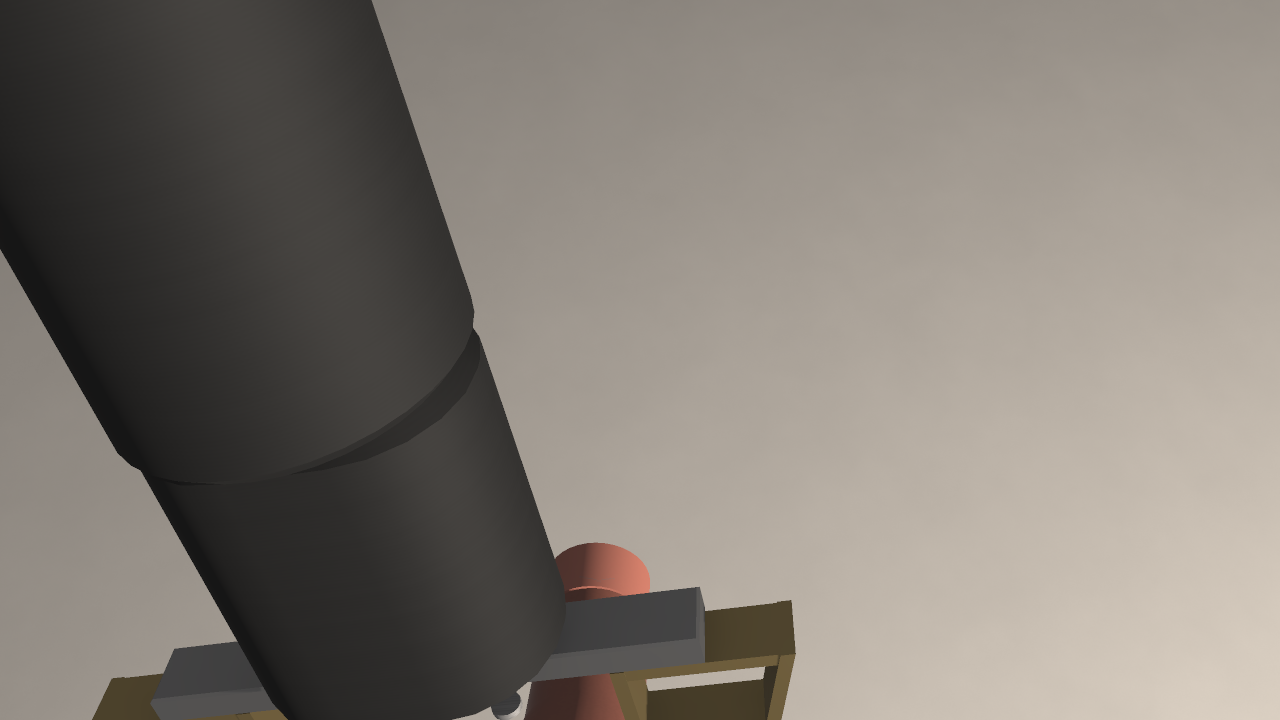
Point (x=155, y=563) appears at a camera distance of 0.723 metres.
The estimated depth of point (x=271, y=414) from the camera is 0.156 metres.
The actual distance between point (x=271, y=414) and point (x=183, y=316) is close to 0.017 metres.
